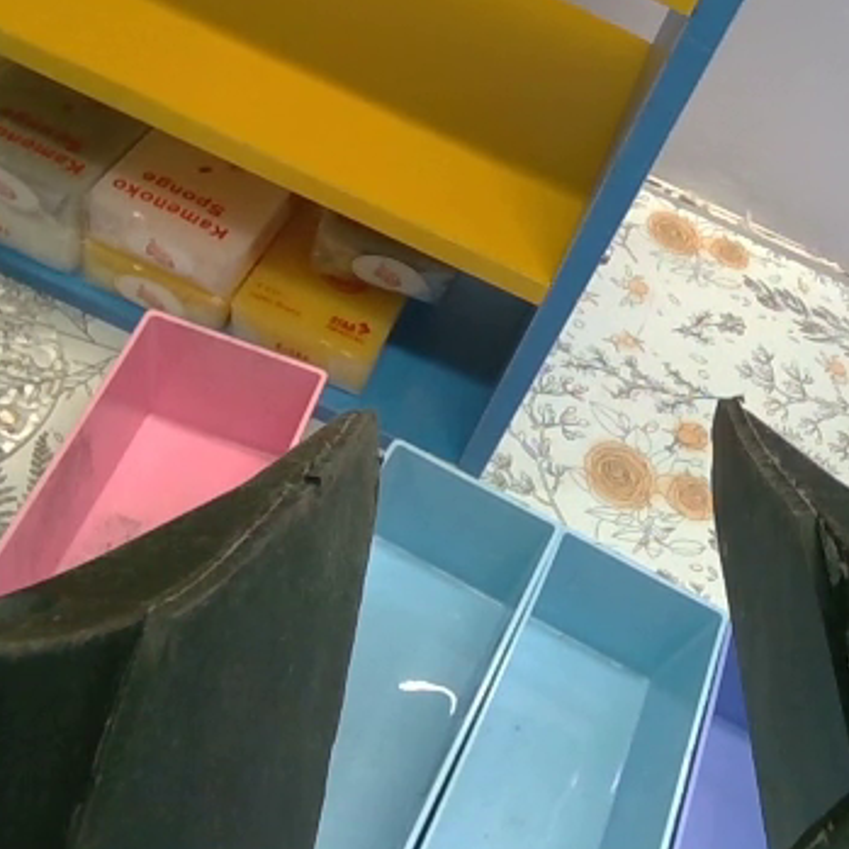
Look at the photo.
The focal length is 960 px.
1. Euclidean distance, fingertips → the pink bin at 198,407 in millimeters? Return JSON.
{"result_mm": 299}
